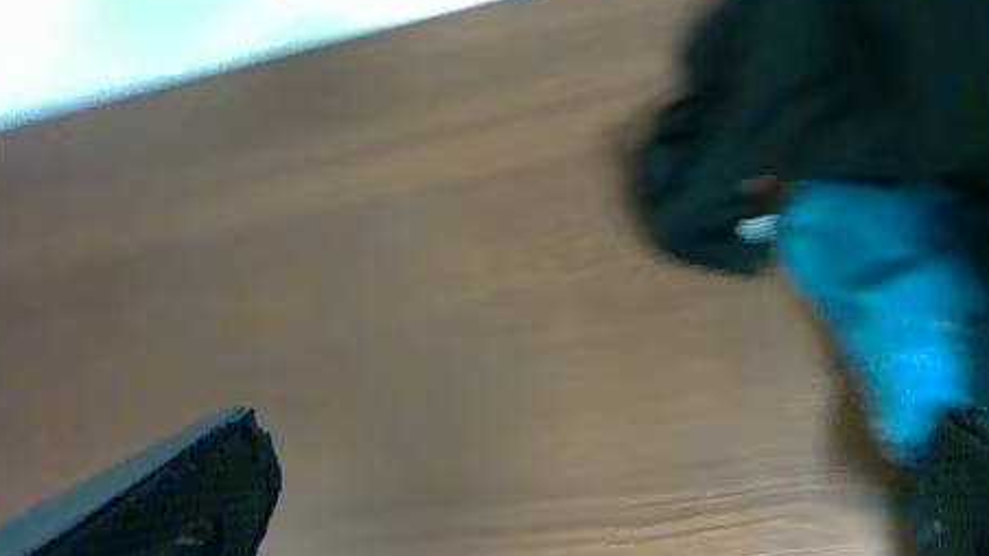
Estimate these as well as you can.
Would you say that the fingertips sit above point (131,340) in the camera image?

No

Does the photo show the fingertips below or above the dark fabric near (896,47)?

Below

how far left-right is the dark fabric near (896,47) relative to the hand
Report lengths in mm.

Right 171 millimetres

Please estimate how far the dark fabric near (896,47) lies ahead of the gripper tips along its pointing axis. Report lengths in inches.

Around 13.2 inches

